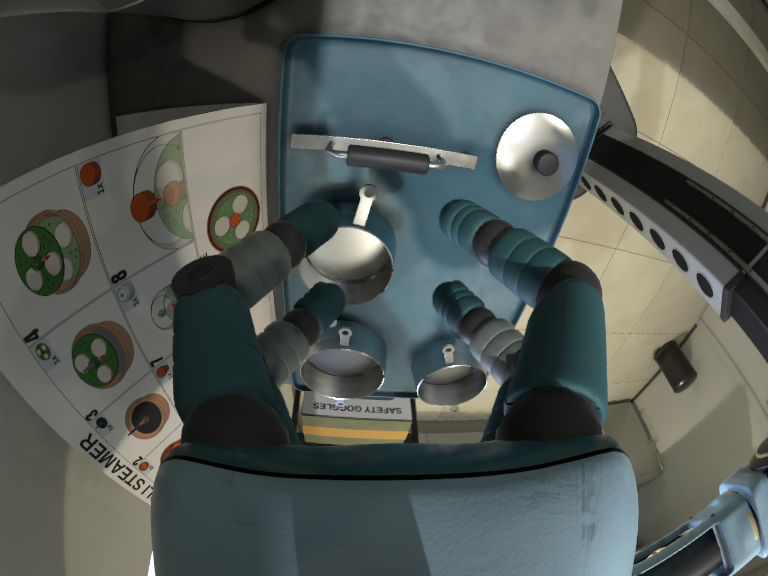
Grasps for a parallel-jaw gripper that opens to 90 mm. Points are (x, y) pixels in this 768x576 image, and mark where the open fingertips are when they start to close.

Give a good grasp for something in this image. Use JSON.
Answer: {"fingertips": [[383, 173], [390, 131]]}

